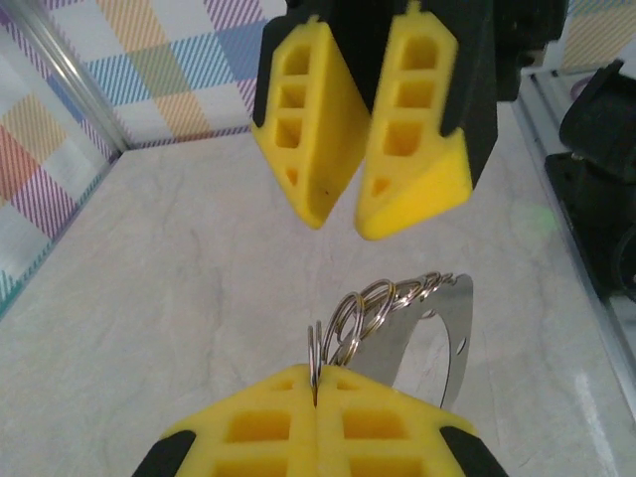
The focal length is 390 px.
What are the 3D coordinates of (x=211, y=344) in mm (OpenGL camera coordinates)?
(-109, -113, -421)

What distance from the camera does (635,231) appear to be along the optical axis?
35.0cm

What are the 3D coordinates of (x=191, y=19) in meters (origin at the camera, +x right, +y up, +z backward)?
(-0.195, 0.355, -0.623)

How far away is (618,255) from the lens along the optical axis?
1.148 ft

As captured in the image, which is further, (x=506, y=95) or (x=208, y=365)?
(x=208, y=365)

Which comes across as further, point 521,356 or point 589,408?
point 521,356

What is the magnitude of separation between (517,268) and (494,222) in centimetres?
6.8

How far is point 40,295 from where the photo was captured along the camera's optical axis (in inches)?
21.51

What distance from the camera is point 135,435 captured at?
371mm

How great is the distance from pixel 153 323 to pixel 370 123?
397 mm

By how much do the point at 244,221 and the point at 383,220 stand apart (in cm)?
44.4

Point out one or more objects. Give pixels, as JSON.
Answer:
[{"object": "keyring", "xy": [383, 296]}]

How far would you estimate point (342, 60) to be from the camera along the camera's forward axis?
0.131 m

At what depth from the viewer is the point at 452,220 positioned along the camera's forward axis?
45.2 centimetres

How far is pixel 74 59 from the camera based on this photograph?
0.689m

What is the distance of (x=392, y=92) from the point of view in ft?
0.359

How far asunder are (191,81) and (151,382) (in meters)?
0.532
